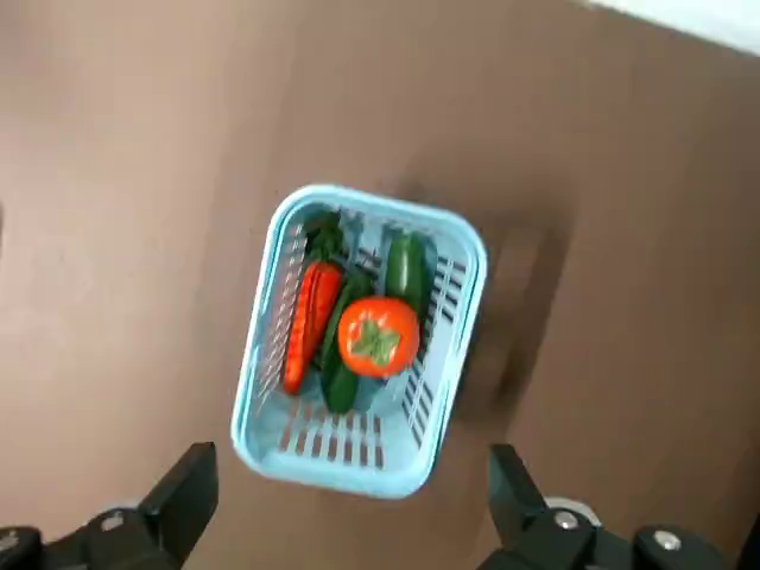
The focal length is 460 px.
Checking: how far is the tomato from my camera right now? Answer: 485 millimeters
Tell me how wide the carrot is. Answer: 37 millimeters
distance from camera to the carrot? Answer: 527 millimeters
Find the distance between the carrot at (310,310) and the tomato at (379,335). Answer: 93 millimeters
